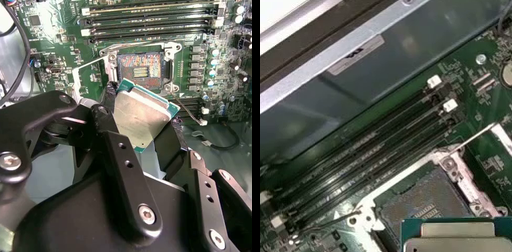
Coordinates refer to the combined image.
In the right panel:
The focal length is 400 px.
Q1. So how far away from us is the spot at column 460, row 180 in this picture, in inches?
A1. 11.2

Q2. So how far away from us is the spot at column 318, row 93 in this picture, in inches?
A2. 8.4

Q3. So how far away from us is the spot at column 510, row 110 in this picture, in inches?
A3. 11.3

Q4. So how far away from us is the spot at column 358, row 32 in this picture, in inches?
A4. 6.0

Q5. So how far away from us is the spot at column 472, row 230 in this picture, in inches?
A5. 6.0

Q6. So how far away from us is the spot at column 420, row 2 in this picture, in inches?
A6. 6.0

